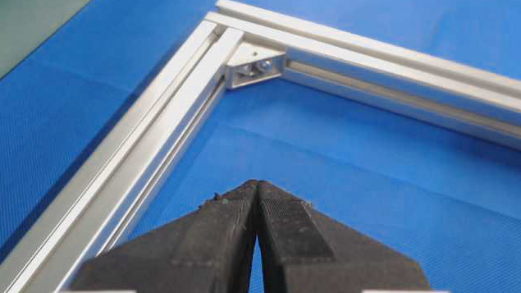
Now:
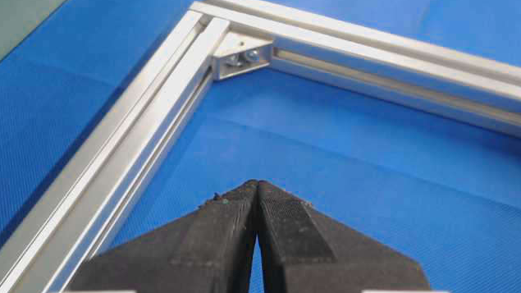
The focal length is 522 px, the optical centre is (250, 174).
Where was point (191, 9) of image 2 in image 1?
[206, 19]
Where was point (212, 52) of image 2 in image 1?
[226, 62]
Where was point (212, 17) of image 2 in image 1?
[226, 27]
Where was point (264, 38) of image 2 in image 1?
[277, 49]
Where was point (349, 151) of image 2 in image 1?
[359, 161]
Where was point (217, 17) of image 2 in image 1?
[230, 27]
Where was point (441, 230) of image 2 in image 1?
[448, 241]
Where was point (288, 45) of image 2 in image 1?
[301, 56]
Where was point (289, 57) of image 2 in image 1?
[301, 68]
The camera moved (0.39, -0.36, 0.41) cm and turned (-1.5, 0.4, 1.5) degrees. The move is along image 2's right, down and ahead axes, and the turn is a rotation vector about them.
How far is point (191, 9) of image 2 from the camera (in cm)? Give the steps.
Same point in image 1: (206, 19)
Lens distortion: small
Without the rotation = (206, 19) rotated by (1.5, -0.4, -1.5) degrees = (198, 5)
Disparity in x = 198 - 191 = 7 px, too small to triangulate
Depth by eye ≈ 33.2 cm
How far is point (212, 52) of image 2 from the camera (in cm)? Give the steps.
Same point in image 1: (226, 62)
Lens distortion: small
Without the rotation = (226, 62) rotated by (1.5, -0.4, -1.5) degrees = (219, 48)
Disparity in x = 219 - 212 = 7 px, too small to triangulate
Depth by eye ≈ 31.2 cm
